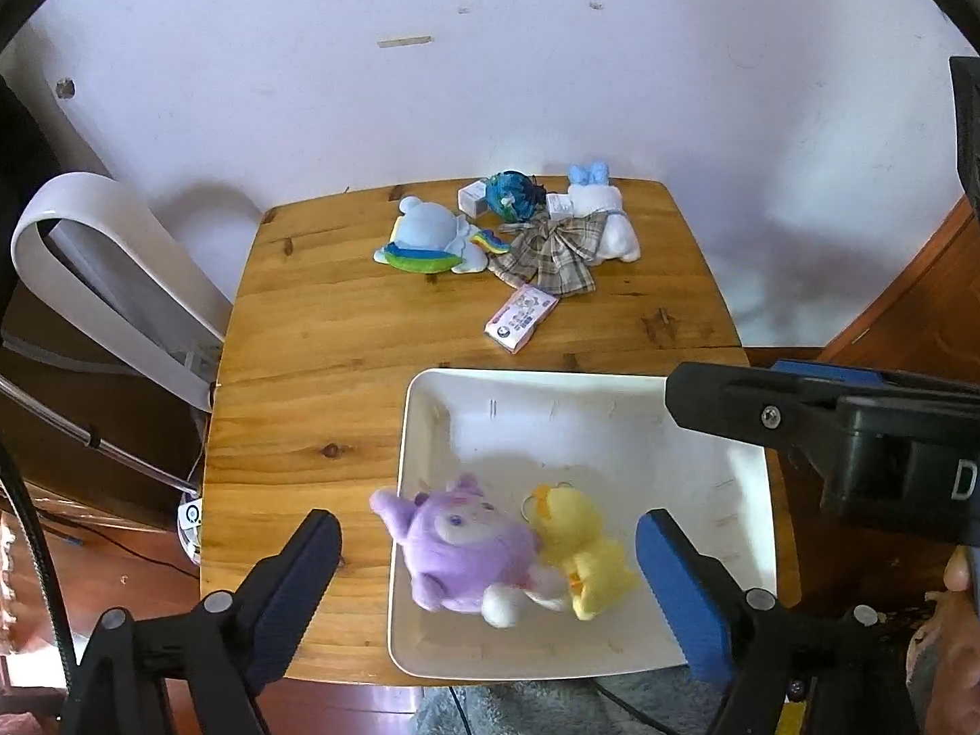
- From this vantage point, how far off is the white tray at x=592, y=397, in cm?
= 35.4
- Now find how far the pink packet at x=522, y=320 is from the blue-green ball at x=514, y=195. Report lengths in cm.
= 18.0
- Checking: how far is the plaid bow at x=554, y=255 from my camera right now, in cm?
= 46.3
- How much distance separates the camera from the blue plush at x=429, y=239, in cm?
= 42.9
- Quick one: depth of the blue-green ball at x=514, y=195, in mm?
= 472
